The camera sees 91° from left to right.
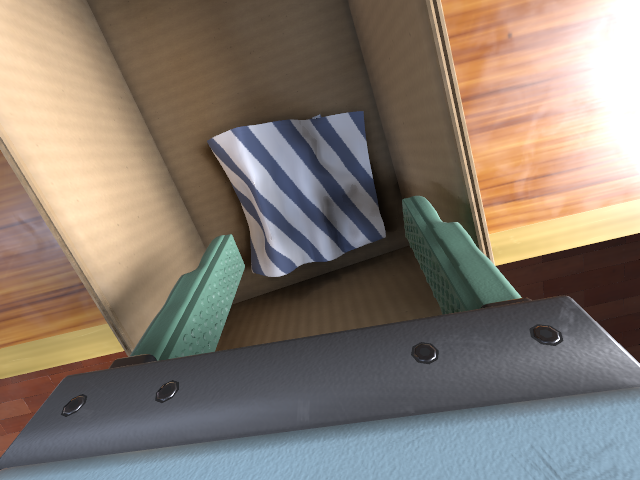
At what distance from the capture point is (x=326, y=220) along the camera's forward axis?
23.1 cm

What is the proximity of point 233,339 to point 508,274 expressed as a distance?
1.133 m

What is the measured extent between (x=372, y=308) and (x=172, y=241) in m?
0.138

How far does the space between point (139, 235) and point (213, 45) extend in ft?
0.456

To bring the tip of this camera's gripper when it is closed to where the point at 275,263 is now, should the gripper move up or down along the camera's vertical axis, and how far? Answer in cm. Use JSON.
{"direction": "down", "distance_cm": 2.0}

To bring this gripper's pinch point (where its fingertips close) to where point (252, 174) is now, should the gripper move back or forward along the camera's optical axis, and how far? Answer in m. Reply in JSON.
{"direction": "forward", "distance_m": 0.054}

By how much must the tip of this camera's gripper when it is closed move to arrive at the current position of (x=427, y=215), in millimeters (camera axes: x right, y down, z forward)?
(43, -7, -29)

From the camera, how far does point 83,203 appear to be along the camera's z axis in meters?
0.146

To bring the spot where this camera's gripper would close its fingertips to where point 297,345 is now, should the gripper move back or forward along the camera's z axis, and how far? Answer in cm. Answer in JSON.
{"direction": "back", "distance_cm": 8.8}

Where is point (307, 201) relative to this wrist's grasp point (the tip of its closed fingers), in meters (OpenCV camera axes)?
(-0.008, -0.025, 0.072)

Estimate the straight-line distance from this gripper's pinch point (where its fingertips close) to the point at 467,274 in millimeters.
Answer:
77

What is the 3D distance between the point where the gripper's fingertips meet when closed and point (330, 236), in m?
0.082

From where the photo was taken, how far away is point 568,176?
25.0 cm

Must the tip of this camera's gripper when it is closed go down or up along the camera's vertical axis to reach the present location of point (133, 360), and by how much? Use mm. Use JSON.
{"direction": "down", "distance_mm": 36}

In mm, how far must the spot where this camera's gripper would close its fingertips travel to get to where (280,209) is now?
80

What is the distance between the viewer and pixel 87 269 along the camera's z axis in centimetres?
13.7

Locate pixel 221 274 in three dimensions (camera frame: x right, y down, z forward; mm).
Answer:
(-41, 14, 131)

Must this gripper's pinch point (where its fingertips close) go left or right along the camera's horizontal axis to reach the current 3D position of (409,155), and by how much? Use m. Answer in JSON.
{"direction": "right", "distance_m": 0.054}

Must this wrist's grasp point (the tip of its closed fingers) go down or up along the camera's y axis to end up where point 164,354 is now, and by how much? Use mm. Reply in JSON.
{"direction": "down", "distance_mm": 36}

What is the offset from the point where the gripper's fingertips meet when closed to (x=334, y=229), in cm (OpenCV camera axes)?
(1.2, -0.5, 8.5)
